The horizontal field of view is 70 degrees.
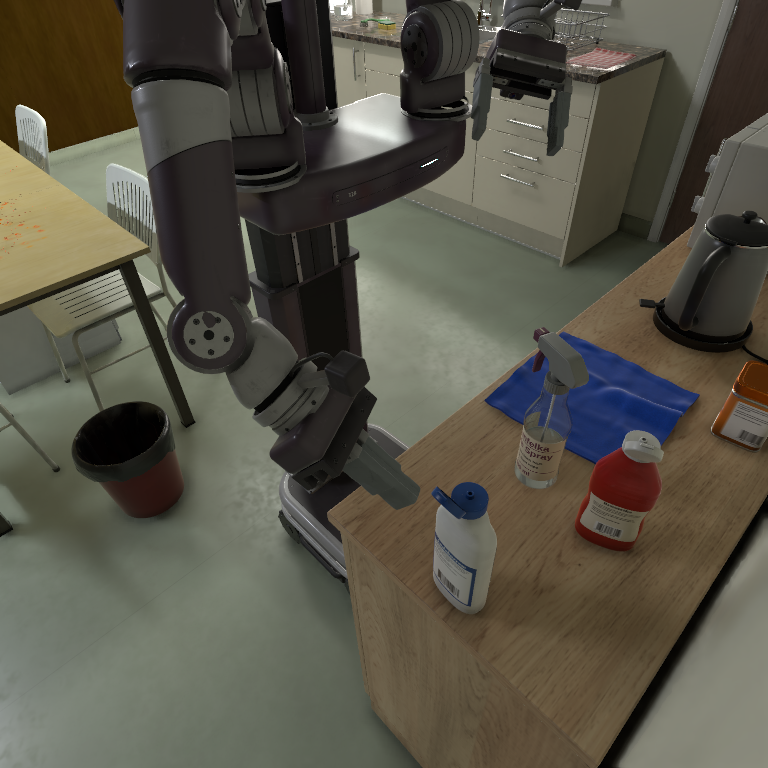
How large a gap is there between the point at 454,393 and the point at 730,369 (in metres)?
1.223

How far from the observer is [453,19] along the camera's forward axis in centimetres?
85.0

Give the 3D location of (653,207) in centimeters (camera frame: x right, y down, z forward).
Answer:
(146.9, -96.2, 296.8)

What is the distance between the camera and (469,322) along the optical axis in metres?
2.543

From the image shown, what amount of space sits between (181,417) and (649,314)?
1634 millimetres

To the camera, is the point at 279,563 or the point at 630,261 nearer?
the point at 279,563

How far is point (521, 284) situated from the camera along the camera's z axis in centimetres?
276.9

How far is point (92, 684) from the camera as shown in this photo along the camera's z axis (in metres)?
1.421

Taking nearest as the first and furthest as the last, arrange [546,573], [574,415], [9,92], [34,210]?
[546,573]
[574,415]
[34,210]
[9,92]

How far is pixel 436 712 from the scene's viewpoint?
95.4 cm

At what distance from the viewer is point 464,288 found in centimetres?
275.9

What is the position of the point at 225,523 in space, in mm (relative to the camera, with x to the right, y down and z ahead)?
(-516, 454, 1772)

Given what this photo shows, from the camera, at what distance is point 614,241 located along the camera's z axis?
3.066 m

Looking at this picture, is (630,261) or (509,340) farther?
(630,261)

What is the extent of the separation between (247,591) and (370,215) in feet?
8.140

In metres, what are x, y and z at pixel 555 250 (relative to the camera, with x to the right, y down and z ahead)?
(0.923, -0.718, 2.930)

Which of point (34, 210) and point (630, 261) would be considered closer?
point (34, 210)

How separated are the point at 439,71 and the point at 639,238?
2.606 meters

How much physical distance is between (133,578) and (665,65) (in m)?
3.126

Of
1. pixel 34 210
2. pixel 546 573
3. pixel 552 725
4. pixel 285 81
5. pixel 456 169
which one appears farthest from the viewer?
pixel 456 169

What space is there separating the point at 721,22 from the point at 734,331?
2.123 metres

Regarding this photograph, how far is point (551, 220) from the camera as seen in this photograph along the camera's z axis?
2.782 m

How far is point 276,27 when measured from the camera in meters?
0.864
